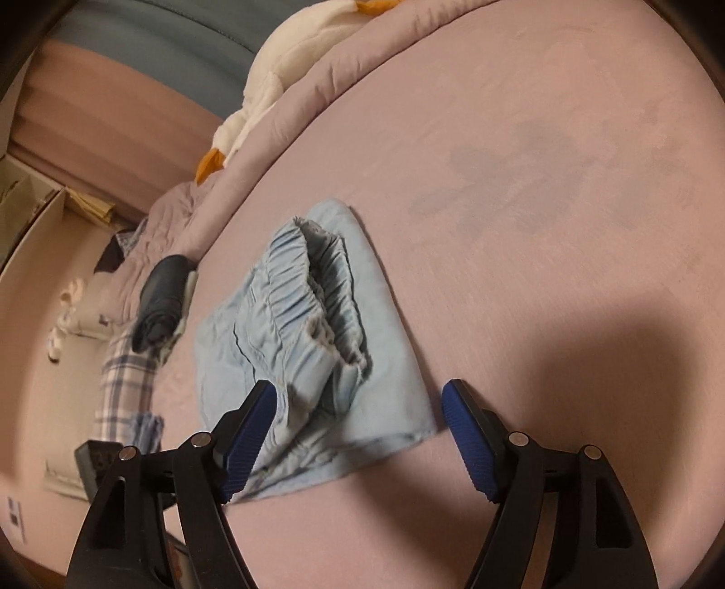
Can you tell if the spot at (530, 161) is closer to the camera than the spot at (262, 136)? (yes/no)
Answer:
yes
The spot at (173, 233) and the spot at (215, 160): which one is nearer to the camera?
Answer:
The spot at (215, 160) is in front.
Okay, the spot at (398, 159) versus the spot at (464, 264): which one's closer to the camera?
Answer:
It's the spot at (464, 264).
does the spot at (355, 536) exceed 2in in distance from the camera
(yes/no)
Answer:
yes
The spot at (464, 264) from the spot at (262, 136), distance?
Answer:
Around 20.5in.
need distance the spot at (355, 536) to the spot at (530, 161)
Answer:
Somewhere around 8.7in.
